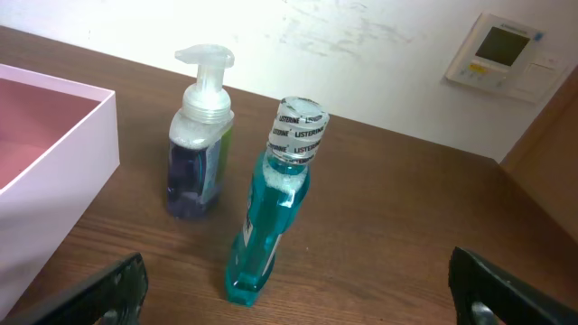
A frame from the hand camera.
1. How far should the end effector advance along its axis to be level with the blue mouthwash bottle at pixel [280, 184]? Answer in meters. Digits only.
0.089
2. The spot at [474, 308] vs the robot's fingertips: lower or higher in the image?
lower
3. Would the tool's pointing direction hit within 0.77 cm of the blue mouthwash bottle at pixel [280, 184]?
no
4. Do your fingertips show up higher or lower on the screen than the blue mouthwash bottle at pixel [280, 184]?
lower
